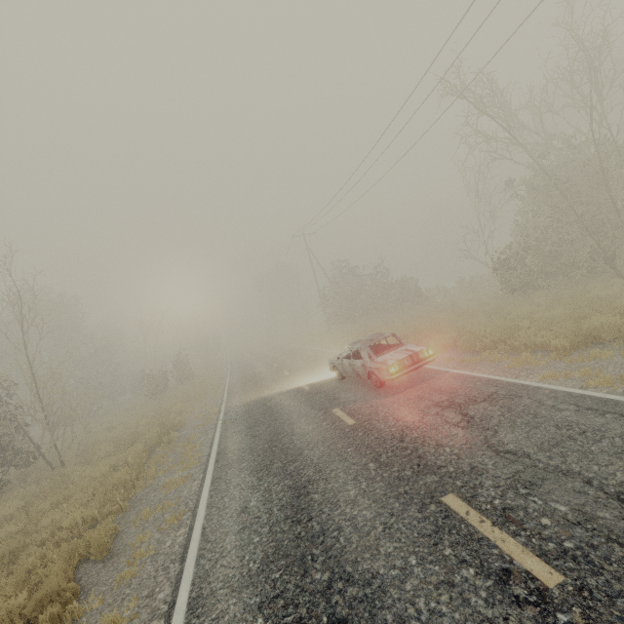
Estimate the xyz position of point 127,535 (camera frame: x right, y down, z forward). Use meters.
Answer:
(-3.86, 4.68, 6.52)

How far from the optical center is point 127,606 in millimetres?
4531

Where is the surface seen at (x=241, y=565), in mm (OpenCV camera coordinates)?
(-965, 3466, 4258)

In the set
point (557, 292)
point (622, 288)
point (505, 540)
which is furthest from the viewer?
point (557, 292)

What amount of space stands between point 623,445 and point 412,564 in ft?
10.5

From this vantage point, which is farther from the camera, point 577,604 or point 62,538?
point 62,538

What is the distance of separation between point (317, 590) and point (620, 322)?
30.5ft

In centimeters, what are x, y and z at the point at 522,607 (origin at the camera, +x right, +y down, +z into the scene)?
(175, 246, 260)

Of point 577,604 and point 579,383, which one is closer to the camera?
point 577,604

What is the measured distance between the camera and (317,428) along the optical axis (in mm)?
8016

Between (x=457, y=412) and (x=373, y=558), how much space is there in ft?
12.0

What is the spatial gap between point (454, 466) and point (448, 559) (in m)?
1.62

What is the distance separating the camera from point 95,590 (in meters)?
5.14

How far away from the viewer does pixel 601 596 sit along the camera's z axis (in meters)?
2.49

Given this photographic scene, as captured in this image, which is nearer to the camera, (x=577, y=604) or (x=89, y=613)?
(x=577, y=604)

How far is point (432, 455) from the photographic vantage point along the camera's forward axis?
5.14m

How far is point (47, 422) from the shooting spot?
13750 millimetres

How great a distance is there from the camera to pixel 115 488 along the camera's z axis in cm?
892

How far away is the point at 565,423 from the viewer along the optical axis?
489 centimetres

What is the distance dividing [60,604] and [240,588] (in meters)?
3.40

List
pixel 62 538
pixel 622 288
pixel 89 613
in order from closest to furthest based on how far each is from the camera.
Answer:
1. pixel 89 613
2. pixel 62 538
3. pixel 622 288

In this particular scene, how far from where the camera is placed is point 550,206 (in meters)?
13.9
